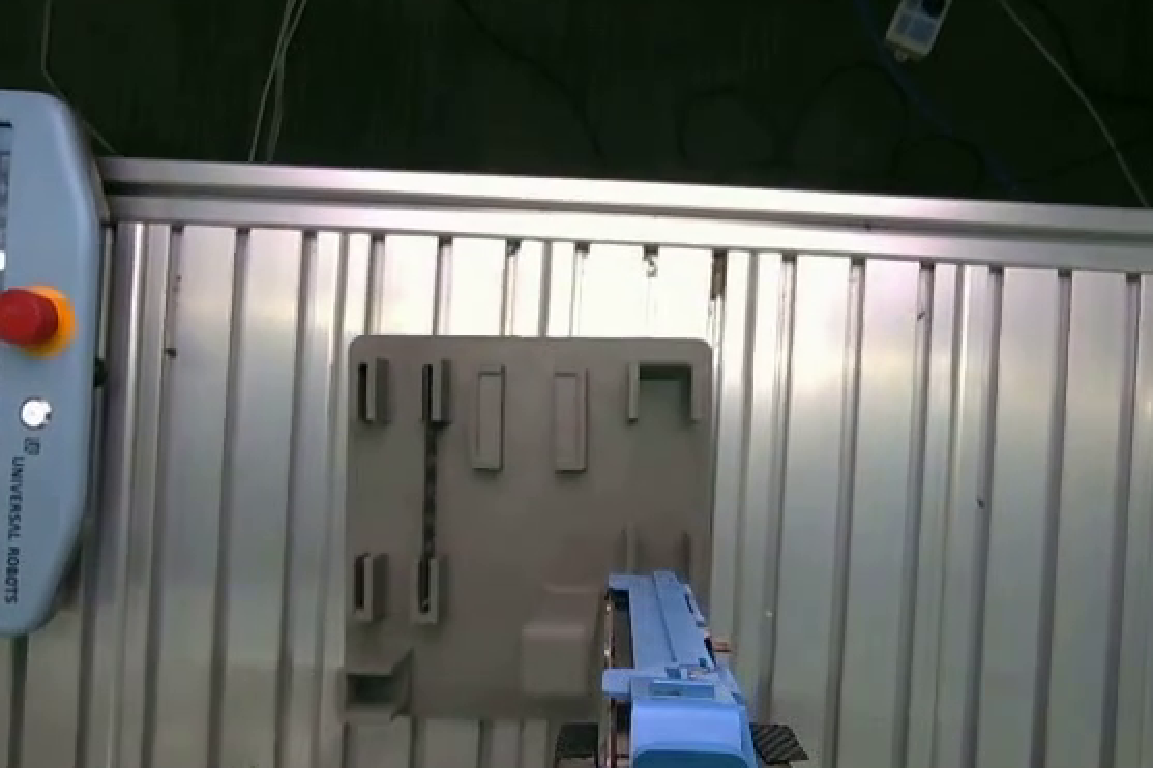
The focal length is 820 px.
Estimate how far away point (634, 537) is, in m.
0.459
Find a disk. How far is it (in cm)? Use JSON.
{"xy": [673, 715], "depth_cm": 12.9}
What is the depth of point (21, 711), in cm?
48.2
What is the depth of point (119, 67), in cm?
134.5
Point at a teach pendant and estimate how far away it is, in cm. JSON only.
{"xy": [13, 350], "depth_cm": 43.7}
